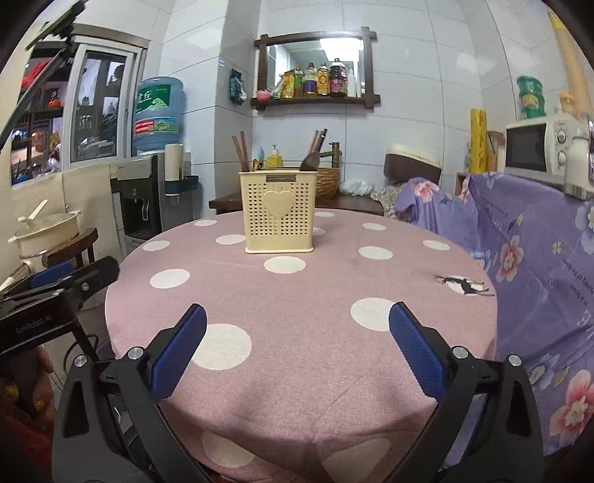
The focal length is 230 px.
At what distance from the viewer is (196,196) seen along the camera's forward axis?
1121mm

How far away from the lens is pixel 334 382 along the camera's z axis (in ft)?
0.542

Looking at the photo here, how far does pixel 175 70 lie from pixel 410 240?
1459 mm

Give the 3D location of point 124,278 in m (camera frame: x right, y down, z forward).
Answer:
(-0.305, 0.068, 0.312)

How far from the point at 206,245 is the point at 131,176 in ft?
2.503

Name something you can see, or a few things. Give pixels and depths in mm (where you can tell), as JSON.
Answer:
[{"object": "dark spoon", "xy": [310, 161], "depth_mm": 445}, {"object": "purple floral cloth", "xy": [526, 253]}]

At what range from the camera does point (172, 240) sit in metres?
0.504

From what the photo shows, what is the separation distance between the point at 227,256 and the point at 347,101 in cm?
112.0

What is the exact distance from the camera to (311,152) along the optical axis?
1.467ft

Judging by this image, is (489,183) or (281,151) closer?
(489,183)

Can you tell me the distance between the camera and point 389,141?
3.733 feet

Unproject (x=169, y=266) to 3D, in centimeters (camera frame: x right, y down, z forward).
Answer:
(-23.5, 4.8, 37.1)

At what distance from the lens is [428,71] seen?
2.973 ft

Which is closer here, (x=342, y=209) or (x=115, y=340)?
(x=115, y=340)

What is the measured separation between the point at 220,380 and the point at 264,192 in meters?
0.312

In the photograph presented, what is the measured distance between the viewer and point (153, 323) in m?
0.221

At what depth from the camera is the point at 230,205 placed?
100.5 centimetres

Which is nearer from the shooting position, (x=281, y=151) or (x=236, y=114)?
(x=236, y=114)
